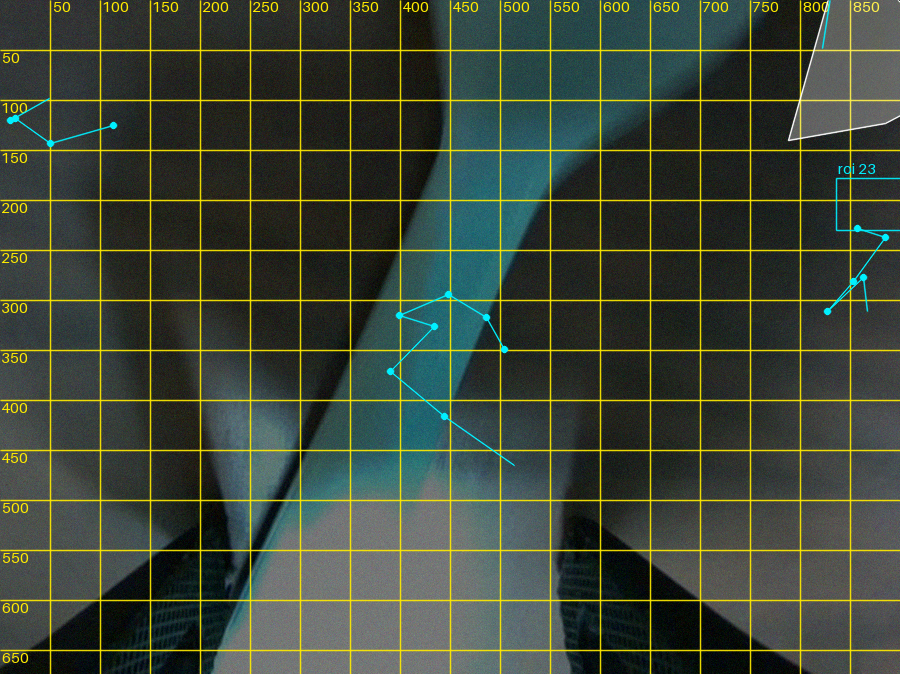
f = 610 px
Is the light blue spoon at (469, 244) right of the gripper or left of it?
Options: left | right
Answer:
right
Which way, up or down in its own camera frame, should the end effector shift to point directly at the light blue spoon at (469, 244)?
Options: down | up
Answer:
up
